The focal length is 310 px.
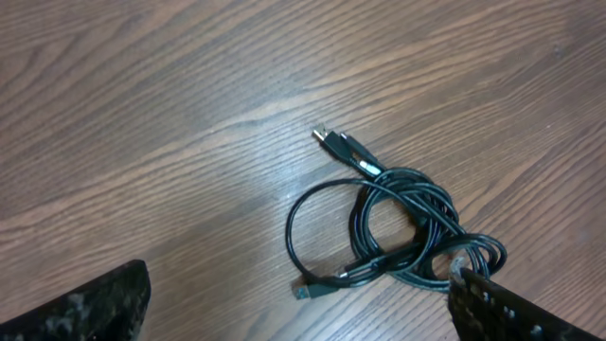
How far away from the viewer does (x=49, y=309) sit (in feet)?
0.205

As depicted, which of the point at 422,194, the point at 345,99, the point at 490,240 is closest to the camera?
the point at 490,240

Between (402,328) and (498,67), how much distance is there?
0.280 meters

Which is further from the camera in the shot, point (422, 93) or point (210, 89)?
point (422, 93)

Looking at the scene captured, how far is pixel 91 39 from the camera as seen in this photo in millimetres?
262

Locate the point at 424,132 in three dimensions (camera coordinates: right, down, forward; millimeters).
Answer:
(118, -38, 301)

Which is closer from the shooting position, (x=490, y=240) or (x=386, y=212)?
(x=490, y=240)

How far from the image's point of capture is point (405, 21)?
30.9 centimetres

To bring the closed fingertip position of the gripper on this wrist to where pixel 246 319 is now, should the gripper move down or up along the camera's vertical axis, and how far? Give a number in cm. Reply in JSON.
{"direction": "down", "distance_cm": 9.2}

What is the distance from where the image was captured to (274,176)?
0.900 ft

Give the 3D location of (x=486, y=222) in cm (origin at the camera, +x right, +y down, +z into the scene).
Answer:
(18.0, 5.1, 30.2)

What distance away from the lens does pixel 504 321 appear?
0.071 metres

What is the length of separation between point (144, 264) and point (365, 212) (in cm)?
19.9

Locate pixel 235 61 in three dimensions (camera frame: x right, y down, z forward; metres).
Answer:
(-0.062, -0.100, 0.279)

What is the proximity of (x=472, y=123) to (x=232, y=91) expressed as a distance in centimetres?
23.9

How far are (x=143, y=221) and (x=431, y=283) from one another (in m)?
0.254

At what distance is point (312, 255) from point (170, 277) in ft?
0.395

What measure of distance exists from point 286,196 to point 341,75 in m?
0.126

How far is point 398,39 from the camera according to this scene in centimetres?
30.6

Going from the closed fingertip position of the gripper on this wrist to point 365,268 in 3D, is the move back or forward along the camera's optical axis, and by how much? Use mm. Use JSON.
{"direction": "forward", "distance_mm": 167}

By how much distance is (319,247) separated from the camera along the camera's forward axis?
0.275 metres

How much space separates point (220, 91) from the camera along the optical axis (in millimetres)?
274

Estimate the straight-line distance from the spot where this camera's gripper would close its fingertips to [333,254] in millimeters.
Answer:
188

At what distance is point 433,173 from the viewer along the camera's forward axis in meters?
0.298

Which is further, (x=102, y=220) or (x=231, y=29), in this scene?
(x=231, y=29)

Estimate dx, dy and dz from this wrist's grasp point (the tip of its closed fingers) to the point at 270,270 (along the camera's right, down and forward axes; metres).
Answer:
(-0.028, 0.052, 0.171)

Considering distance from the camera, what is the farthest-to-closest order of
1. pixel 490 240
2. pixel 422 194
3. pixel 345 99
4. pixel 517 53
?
1. pixel 517 53
2. pixel 345 99
3. pixel 422 194
4. pixel 490 240
